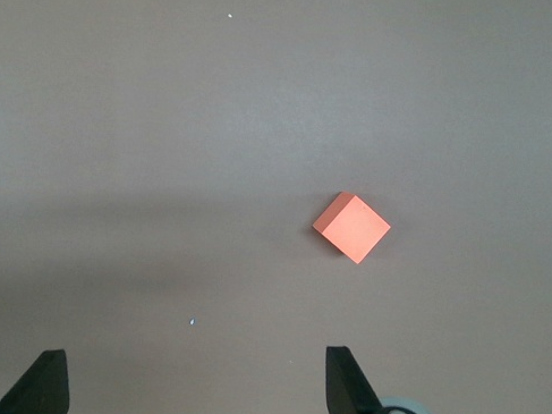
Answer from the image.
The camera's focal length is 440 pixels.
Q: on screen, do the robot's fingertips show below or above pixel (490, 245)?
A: below
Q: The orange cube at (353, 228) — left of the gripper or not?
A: no
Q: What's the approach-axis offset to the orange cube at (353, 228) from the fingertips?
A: about 14.1 in
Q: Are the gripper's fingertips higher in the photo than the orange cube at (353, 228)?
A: no
